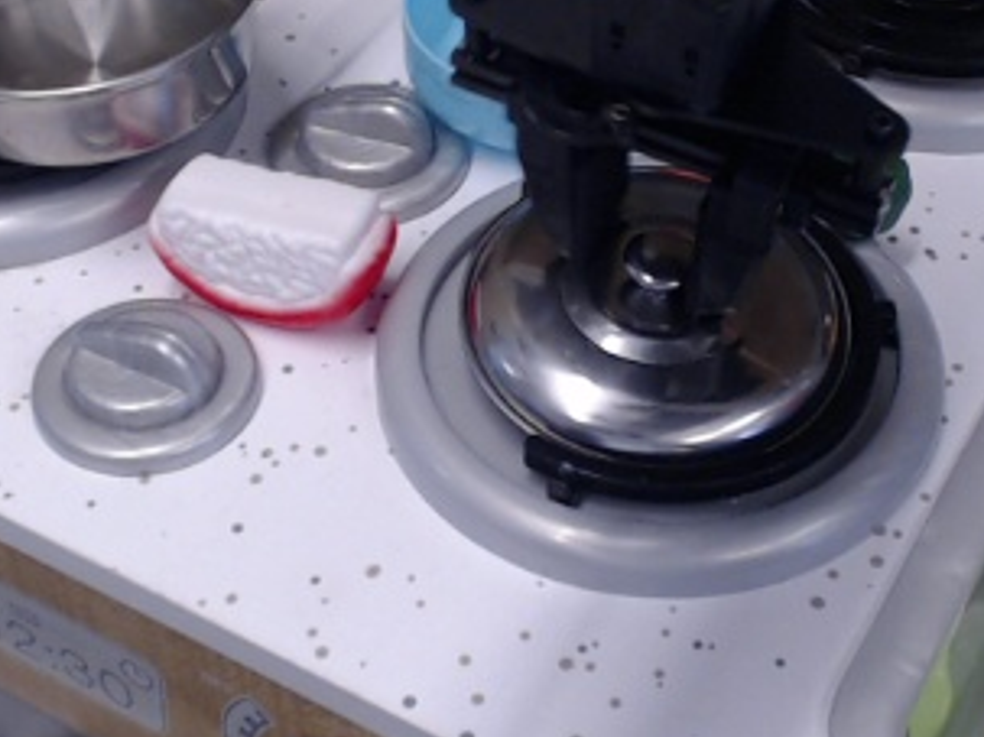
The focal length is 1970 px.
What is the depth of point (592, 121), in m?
0.434
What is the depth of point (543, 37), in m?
0.417
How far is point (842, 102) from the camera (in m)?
0.407
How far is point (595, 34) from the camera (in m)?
0.404
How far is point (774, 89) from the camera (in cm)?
40.9
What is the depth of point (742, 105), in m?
0.406
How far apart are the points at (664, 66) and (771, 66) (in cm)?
2.6
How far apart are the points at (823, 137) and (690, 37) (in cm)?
3.6
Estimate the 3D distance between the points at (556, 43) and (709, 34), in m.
0.041
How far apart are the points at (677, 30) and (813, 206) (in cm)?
5.6
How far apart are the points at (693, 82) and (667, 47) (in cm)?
1.0
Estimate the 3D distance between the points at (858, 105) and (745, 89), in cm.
2.4
